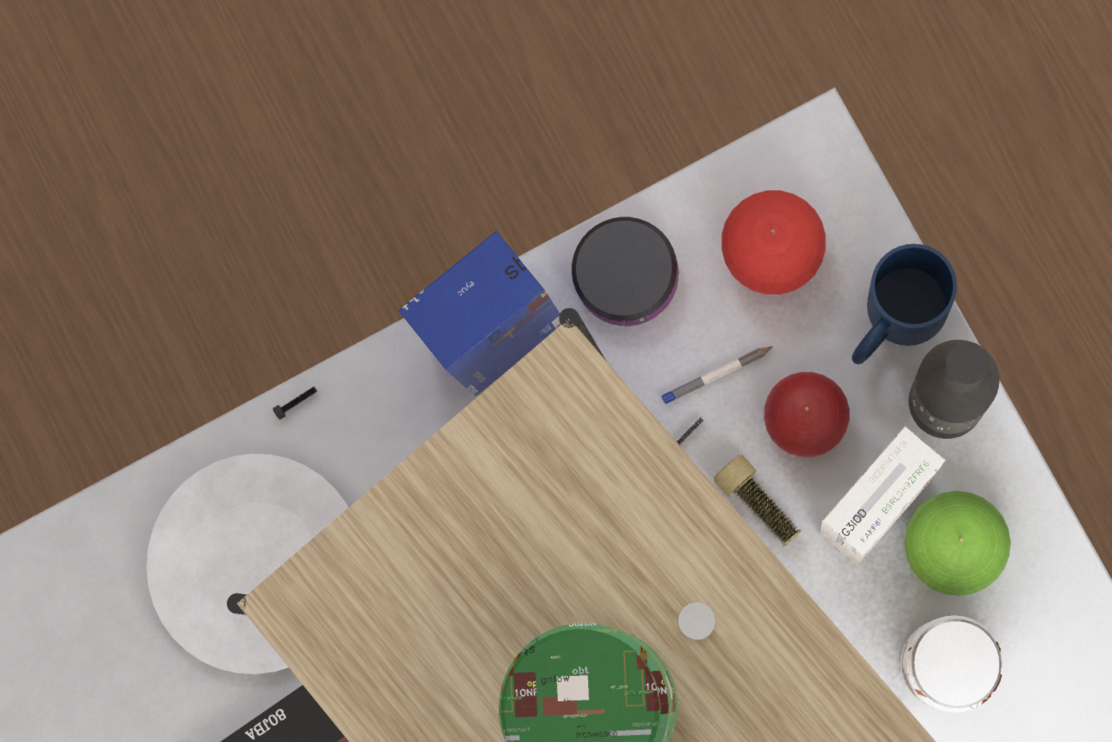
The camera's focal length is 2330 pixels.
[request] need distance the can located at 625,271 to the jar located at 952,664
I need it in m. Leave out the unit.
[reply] 0.41
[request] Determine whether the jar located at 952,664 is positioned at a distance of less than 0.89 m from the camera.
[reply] No.
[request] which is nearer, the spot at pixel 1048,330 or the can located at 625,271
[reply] can located at 625,271
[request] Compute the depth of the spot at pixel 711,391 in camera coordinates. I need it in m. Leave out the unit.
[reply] 1.88
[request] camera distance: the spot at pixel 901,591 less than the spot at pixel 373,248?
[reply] Yes.
